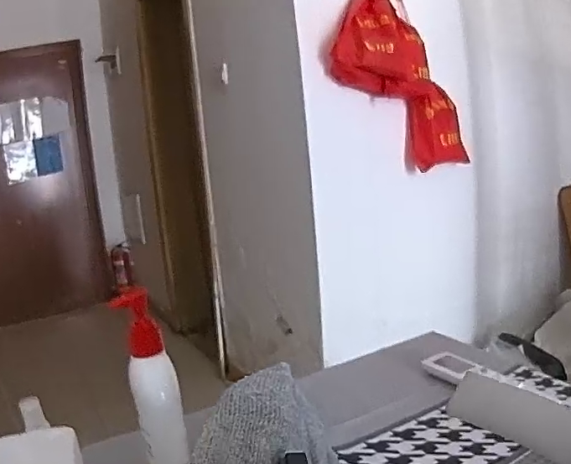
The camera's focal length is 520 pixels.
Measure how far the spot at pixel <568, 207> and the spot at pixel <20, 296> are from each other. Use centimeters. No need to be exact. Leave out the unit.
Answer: 353
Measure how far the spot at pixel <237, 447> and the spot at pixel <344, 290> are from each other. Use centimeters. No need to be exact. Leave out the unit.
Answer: 150
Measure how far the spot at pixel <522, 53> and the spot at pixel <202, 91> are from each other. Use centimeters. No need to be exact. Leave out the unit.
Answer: 134
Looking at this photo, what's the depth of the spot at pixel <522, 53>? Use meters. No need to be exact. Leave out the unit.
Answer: 1.92
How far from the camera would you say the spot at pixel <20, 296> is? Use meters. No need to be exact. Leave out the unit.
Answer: 3.42
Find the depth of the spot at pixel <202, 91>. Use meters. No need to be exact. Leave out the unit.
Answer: 2.08
